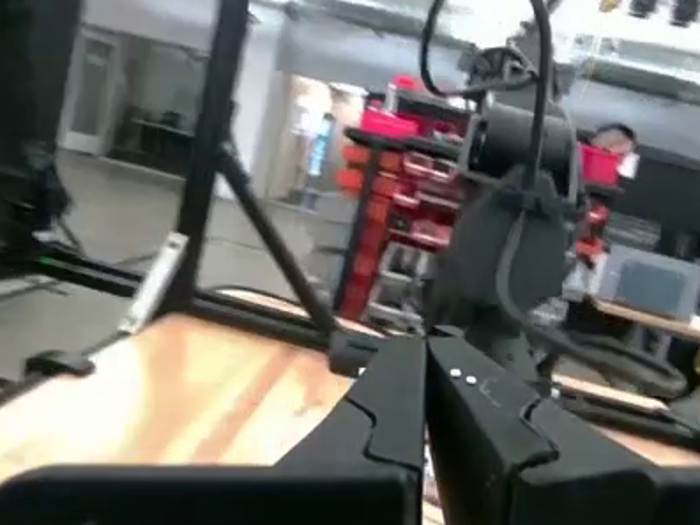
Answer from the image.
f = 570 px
[INFO] depth order the spot at (283, 16) vs the spot at (527, 234) - farther: the spot at (283, 16)
[INFO] range to the spot at (48, 329): 2.56 m
[INFO] sensor-to-spot at (506, 142) distance: 0.36 m
[INFO] range the spot at (283, 16) to the spot at (653, 214): 3.09 m
[INFO] camera range to the spot at (479, 228): 0.31 m
[INFO] 3D distance between the spot at (506, 142) and the spot at (479, 228): 0.08 m
[INFO] camera proximity the spot at (343, 170) vs the spot at (653, 214): the spot at (343, 170)
